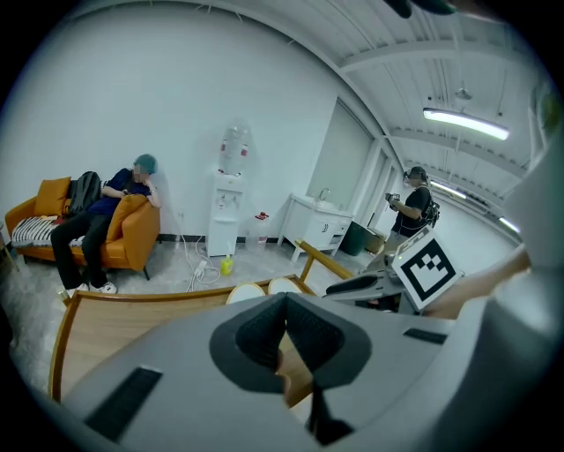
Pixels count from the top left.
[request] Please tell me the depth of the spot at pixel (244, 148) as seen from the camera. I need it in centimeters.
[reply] 107.6 centimeters
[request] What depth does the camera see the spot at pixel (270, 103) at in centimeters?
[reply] 113.7 centimeters
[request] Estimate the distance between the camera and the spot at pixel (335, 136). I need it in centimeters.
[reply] 177.7 centimeters
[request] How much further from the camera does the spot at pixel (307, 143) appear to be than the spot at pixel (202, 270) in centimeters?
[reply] 47.7 centimeters
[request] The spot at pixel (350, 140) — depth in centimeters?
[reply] 196.9 centimeters
